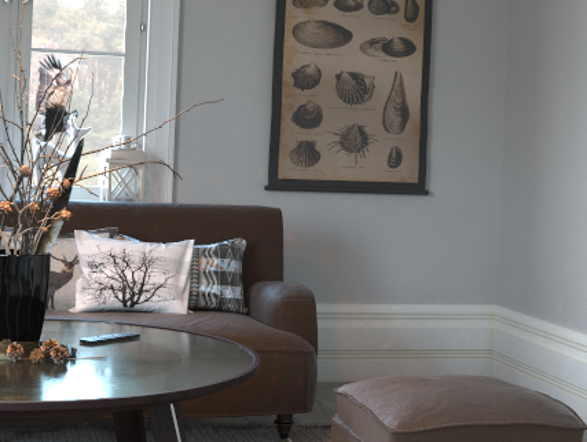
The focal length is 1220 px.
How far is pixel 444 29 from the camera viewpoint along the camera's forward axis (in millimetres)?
5751

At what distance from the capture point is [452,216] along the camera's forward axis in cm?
582

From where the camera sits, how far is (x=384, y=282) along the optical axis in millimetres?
5762

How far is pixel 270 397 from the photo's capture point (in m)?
4.28

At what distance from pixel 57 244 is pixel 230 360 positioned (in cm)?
145

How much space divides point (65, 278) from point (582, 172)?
2156 millimetres

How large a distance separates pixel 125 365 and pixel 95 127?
242cm

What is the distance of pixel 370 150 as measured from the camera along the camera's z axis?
18.6 ft

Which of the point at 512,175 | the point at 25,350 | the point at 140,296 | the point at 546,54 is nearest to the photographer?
the point at 25,350

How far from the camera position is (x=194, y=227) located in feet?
16.1

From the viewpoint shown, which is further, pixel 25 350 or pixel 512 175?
pixel 512 175

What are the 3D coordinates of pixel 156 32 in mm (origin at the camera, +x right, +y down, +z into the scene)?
(-615, -843, 5412)

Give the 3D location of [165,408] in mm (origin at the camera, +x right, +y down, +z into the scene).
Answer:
(-318, 463, 3072)

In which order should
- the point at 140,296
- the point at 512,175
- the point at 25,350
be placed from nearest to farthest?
the point at 25,350 → the point at 140,296 → the point at 512,175

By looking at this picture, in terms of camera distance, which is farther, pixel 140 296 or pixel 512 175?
pixel 512 175

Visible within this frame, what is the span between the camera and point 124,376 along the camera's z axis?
304 cm

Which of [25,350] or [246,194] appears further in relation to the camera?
[246,194]

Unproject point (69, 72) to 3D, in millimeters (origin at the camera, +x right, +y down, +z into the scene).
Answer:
(-996, -661, 5392)

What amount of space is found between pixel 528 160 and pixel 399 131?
2.00 feet

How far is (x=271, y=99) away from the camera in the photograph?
5.57 meters

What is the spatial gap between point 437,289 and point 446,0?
137 centimetres

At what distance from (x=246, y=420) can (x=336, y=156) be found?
1.40 metres

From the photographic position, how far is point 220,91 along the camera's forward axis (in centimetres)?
551
